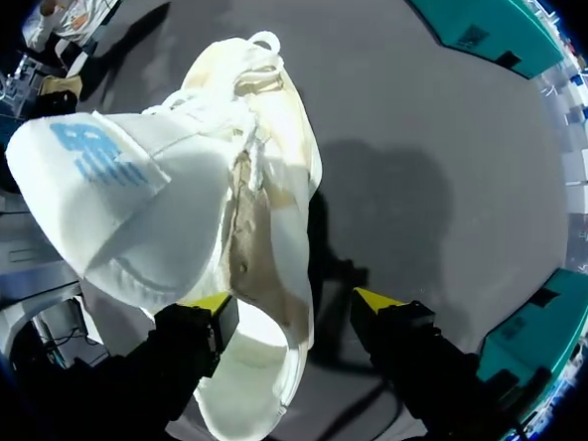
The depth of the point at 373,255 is 17 cm.
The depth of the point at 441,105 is 16 cm.
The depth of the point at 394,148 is 16 cm.
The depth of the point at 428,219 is 17 cm.
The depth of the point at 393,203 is 17 cm.
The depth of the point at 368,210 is 17 cm.
